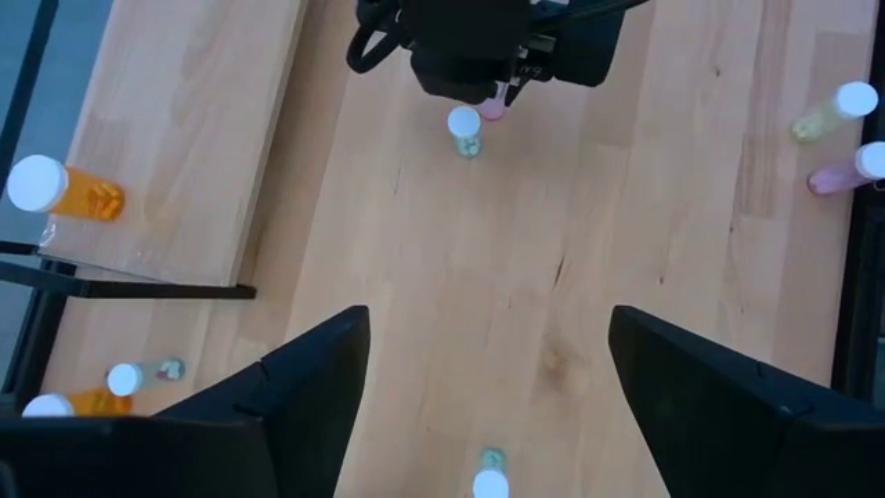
| required lateral move for the pink bottle near (840, 177) | right |
| EE vertical move in image to aim at the white cap near (855, 94) | up |
| sideways alignment to the white cap near (855, 94) | 30 centimetres to the right |
| fingertips to the pink bottle near (840, 177) along approach axis | 26 centimetres |
